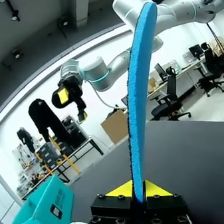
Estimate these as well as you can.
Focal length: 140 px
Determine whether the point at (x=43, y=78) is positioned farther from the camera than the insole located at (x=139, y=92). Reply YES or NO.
YES

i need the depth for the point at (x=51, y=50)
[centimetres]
about 290.9 cm

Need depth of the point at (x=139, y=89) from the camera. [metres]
about 0.076 m

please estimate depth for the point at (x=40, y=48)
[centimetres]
about 284.5 cm

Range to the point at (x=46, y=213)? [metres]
about 0.363 m

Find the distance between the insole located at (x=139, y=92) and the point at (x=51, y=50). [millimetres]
about 3528 mm

